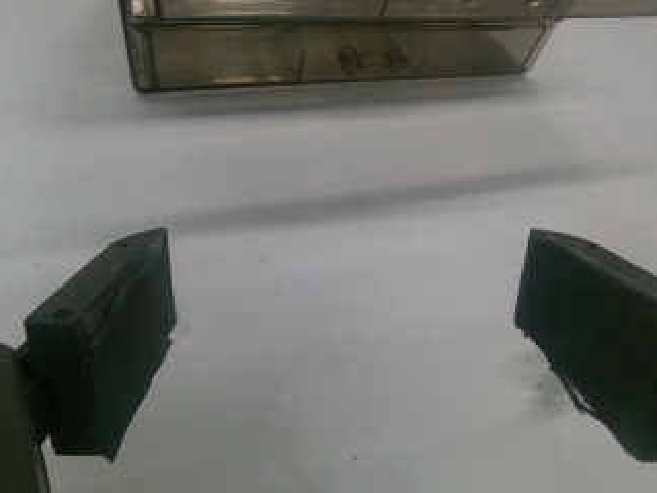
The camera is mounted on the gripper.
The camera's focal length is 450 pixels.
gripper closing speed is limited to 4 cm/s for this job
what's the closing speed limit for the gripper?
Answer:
4 cm/s
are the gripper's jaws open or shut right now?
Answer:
wide open
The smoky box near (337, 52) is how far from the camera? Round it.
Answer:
About 23 cm.
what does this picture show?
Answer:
two black gripper fingers are spread apart over a white surface, with a see-through brownish plastic container at the top edge.
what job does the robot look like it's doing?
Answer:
it's hard to tell, but it may be about to interact with the tinted plastic container.
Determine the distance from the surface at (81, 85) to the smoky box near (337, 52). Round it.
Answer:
About 13 cm.
